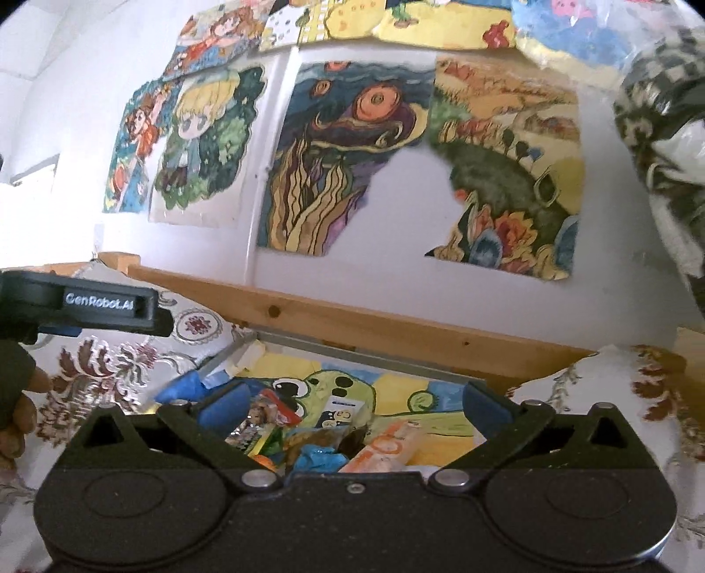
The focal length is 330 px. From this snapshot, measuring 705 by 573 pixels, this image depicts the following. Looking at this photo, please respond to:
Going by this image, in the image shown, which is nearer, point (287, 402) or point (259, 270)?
point (287, 402)

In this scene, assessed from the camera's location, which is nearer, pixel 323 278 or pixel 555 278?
pixel 555 278

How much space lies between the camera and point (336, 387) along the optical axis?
431 mm

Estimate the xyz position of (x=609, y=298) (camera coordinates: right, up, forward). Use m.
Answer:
(0.411, 0.009, 0.421)

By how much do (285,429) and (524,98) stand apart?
60.6 centimetres

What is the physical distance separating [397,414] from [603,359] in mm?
261

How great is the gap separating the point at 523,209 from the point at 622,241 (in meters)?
0.191

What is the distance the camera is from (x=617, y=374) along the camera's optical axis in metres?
0.263

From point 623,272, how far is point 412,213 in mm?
372

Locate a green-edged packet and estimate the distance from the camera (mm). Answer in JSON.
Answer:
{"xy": [260, 436], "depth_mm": 318}

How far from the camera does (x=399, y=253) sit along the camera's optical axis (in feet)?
1.652

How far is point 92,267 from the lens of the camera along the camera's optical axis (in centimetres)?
42.7

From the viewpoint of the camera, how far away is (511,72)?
1.358ft

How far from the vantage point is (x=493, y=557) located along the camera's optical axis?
3.5 centimetres

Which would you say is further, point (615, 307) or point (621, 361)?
point (615, 307)

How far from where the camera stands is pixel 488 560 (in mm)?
35

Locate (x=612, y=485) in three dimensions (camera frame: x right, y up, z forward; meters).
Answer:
(0.050, -0.036, 0.042)

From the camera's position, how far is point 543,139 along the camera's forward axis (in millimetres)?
418

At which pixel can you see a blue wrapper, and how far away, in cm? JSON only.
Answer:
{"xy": [321, 456], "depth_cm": 27.5}

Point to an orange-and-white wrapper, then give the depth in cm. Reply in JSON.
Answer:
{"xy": [388, 449], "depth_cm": 27.8}
